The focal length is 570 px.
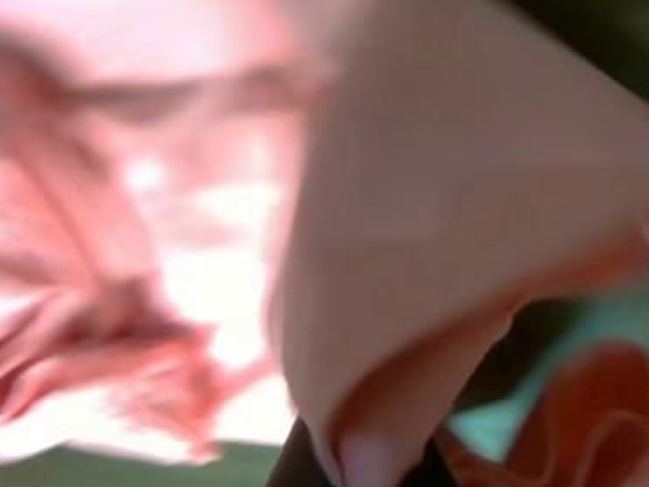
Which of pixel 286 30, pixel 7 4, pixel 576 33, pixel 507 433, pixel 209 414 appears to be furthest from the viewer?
pixel 209 414

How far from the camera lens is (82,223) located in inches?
8.64

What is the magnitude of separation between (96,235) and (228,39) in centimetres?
9.5

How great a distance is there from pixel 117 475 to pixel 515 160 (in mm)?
271

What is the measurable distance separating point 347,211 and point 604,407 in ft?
0.34

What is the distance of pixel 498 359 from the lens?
203mm

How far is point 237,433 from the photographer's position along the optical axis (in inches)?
10.36

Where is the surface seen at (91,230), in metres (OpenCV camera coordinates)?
(-0.089, -0.005, 0.221)

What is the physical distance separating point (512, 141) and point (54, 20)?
153 mm

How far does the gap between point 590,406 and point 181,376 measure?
0.15m

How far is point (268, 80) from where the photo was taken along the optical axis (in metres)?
0.18

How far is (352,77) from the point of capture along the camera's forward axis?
0.545 feet

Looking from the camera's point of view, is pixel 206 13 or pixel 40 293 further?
pixel 40 293

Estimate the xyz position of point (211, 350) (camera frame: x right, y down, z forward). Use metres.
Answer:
(-0.046, 0.043, 0.233)

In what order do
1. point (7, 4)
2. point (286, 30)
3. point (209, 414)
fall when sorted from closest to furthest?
1. point (286, 30)
2. point (7, 4)
3. point (209, 414)

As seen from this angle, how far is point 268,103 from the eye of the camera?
180 millimetres

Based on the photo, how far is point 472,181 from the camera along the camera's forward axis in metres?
0.16

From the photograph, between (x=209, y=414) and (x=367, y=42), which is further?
(x=209, y=414)

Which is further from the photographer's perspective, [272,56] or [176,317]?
[176,317]

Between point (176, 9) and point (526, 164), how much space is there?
0.380 ft

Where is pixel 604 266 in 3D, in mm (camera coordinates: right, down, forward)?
(87, 7, 170)

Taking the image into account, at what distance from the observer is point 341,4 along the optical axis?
0.16 meters

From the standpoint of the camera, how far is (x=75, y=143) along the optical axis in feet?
0.68
